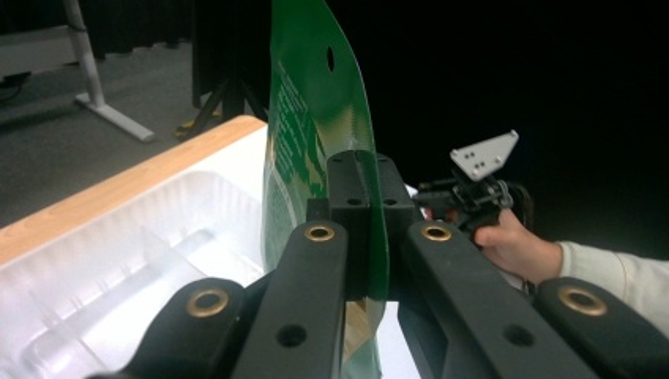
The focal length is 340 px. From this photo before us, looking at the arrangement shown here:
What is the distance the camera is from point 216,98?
1503mm

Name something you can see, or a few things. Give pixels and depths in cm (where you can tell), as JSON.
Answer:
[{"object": "tray", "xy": [119, 261], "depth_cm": 35.2}, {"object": "green pouch", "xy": [316, 135]}]

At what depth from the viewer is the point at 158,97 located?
6.189ft

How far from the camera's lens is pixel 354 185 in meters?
0.097

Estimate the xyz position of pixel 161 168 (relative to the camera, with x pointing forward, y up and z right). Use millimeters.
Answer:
(533, 32, -268)

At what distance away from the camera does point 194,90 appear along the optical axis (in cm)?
150.1

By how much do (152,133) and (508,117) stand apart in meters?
1.481

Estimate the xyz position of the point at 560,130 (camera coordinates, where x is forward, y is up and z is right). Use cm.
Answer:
(90.4, 15.6, 60.8)

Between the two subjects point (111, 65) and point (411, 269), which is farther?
point (111, 65)

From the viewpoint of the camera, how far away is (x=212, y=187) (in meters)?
0.398

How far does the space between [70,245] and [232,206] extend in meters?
0.155

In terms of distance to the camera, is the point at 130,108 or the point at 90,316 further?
the point at 130,108

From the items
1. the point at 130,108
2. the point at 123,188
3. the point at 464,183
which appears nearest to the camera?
the point at 464,183

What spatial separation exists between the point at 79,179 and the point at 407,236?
159.5 cm

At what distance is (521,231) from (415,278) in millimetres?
393

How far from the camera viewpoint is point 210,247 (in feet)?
1.397

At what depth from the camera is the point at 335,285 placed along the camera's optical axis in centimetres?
6.2

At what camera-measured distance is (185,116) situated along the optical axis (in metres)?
1.794
